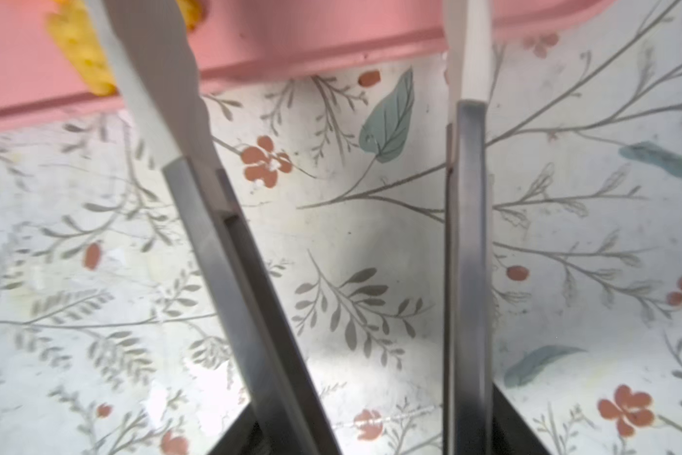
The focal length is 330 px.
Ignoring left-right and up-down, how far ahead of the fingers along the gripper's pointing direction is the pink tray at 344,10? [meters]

Around 0.072 m forward.

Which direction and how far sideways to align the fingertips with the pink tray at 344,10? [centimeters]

My estimate is 1.5 cm to the left.

